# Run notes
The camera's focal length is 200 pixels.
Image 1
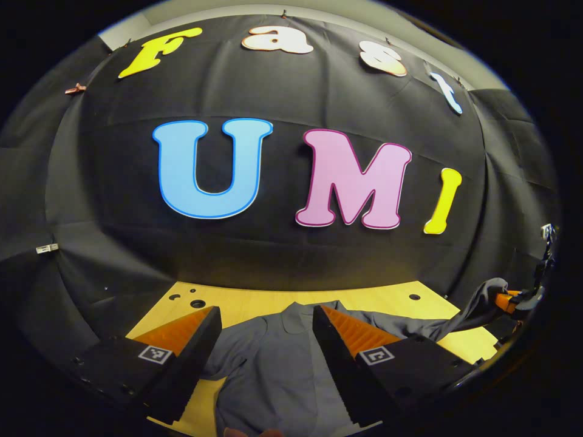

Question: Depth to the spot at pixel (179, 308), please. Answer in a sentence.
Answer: The camera is 0.503 metres from the spot at pixel (179, 308).

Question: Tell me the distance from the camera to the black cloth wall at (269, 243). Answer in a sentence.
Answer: The depth is 0.581 metres.

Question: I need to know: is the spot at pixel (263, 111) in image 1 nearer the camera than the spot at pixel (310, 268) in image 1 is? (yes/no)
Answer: yes

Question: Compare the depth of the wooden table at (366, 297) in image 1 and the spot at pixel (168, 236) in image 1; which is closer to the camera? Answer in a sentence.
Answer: The spot at pixel (168, 236) in image 1 is closer to the camera.

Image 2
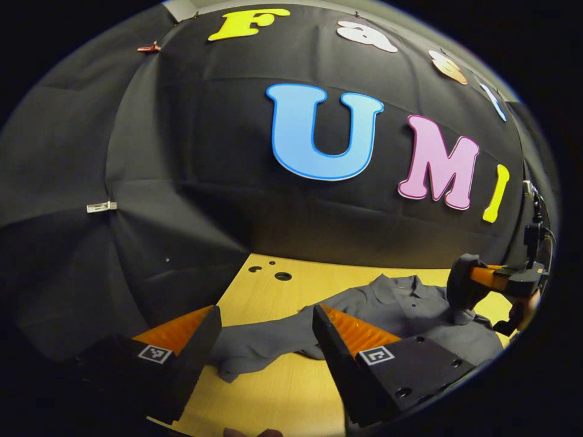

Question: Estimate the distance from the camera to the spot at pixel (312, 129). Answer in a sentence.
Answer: It's roughly 0.486 metres from the lens.

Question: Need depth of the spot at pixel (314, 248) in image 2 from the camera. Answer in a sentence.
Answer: It's about 0.676 metres away.

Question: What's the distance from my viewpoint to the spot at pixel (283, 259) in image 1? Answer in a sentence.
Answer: The depth is 0.612 metres.

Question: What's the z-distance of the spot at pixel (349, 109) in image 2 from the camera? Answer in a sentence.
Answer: It's about 0.459 metres away.

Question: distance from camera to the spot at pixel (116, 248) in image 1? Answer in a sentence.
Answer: The camera is 0.501 metres from the spot at pixel (116, 248) in image 1.

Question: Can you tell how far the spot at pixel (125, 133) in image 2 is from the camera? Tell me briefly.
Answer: Somewhere near 0.383 metres.

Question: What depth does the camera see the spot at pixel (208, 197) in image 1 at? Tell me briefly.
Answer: 0.496 metres or so.

